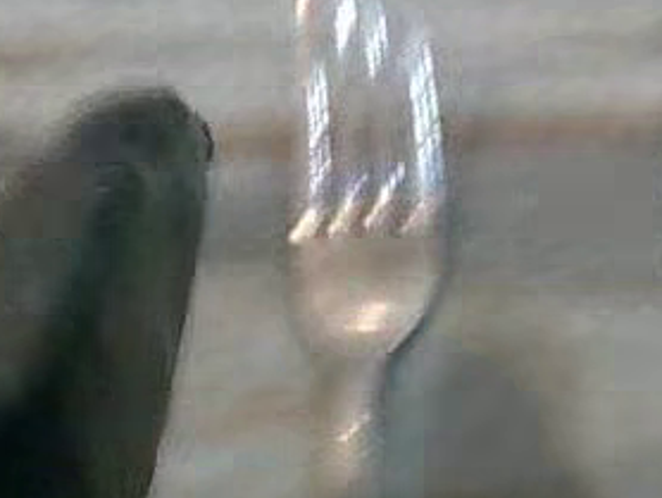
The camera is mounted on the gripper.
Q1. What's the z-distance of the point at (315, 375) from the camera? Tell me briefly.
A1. 13.6 cm or so.

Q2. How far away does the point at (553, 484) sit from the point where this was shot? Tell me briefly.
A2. Around 11.9 cm.

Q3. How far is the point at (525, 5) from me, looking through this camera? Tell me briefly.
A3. Estimated at 18.3 cm.

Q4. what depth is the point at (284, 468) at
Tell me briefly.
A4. Approximately 12.8 cm.

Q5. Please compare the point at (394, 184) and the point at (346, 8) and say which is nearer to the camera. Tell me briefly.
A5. The point at (394, 184), I think.

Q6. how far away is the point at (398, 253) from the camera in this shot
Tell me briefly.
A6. Roughly 14.8 cm from the viewpoint.

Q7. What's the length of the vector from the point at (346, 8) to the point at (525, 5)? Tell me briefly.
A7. 3.6 cm

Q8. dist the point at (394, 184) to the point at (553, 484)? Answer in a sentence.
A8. That's roughly 5.7 cm.

